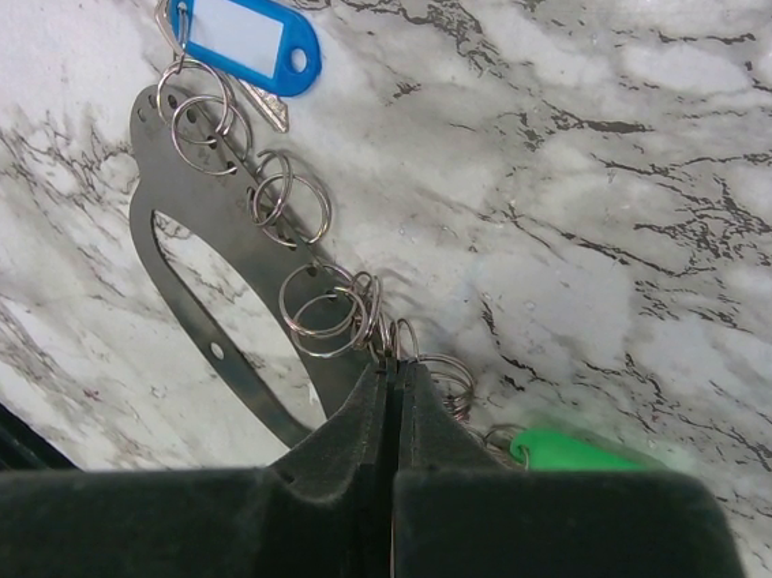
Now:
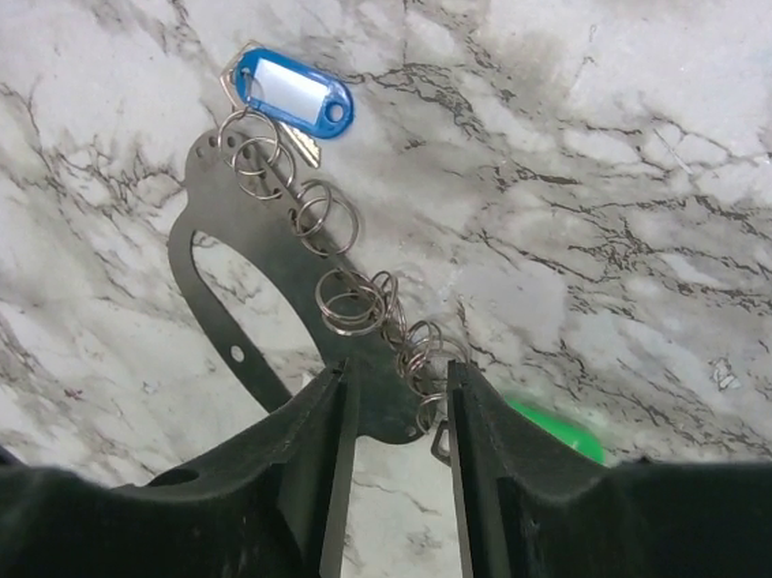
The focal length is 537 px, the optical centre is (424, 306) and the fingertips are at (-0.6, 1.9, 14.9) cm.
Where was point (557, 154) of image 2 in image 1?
[613, 87]
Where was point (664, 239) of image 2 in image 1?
out of view
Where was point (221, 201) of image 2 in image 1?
[174, 176]
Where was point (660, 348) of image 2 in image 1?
out of view
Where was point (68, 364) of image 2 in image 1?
[81, 365]
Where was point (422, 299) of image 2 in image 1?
[436, 299]
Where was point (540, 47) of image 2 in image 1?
out of view
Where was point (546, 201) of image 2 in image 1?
[598, 159]
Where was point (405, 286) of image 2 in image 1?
[413, 283]
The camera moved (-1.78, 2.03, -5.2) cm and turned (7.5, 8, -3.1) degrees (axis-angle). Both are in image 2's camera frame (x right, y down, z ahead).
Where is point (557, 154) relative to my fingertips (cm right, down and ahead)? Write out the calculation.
Same point in image 1: (613, 87)
Lens distortion: small
Without the rotation = (613, 87) rotated by (-7.5, -8, 3.1) degrees = (535, 179)
Parallax in y = 179 − 154 = 25 px
Pixels from centre = 179 − 306 = -127 px
Depth = (focal length × move down − pixels from centre × move ahead) / parallax = (537 × 2.03 − (-127) × (-5.2)) / 25 = (1090.11 − 660.4) / 25 = 429.71 / 25 = 17.2 cm
Right of the camera = (x − centre x) × depth / focal length = (557 − 424) × 17.2 / 537 = 4.3 cm
Down from the camera = (y − centre y) × depth / focal length = (154 − 306) × 17.2 / 537 = -4.9 cm
Offset = (right, down, depth) − fingertips = (4.3, -4.9, 17.2) − (-0.6, 1.9, 14.9) = (4.9, -6.8, 2.3) cm
Between the fingers? no
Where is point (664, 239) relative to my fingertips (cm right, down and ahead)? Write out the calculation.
Same point in image 1: out of view, so can't triangulate
Depth ≈ 17.0 cm
Right of the camera = (x − centre x) × depth / focal length = (664 − 424) × 17.0 / 537 = 7.6 cm
Down from the camera = (y − centre y) × depth / focal length = (239 − 306) × 17.0 / 537 = -2.1 cm
Offset = (right, down, depth) − fingertips = (7.6, -2.1, 17.0) − (-0.6, 1.9, 14.9) = (8.2, -4.0, 2.1) cm
Between the fingers? no
